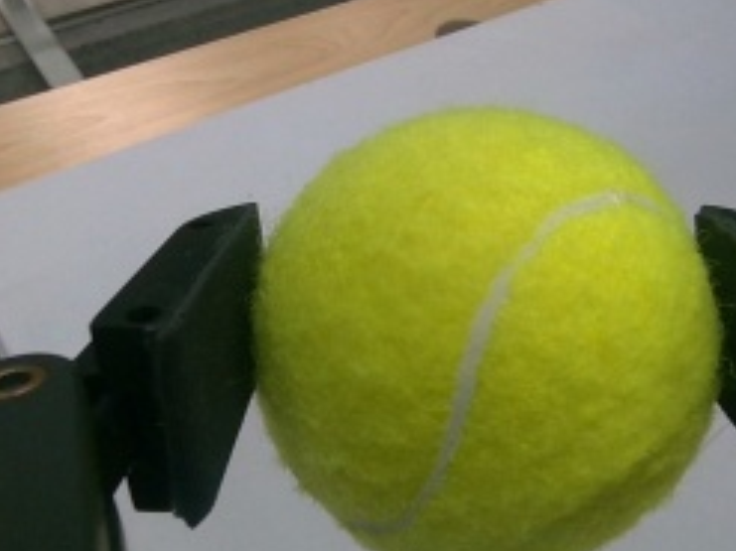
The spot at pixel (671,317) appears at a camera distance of 0.08m.
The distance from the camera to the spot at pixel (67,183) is 0.35m.
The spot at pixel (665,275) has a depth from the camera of 0.08m.
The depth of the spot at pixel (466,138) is 0.09m.
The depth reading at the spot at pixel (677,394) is 0.08m.
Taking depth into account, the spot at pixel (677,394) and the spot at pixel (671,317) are 0.01m apart.
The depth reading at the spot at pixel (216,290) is 0.09m.
